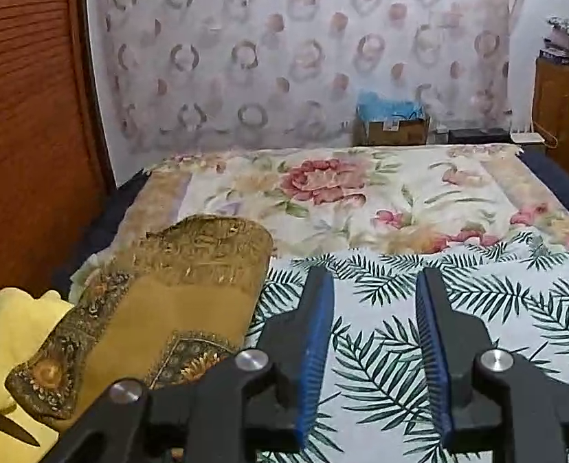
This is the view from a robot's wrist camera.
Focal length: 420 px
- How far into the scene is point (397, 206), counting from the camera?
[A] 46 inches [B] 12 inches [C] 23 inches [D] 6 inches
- A
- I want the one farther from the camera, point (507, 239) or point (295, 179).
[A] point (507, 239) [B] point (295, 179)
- B
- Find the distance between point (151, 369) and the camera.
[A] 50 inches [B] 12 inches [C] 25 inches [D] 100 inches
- B
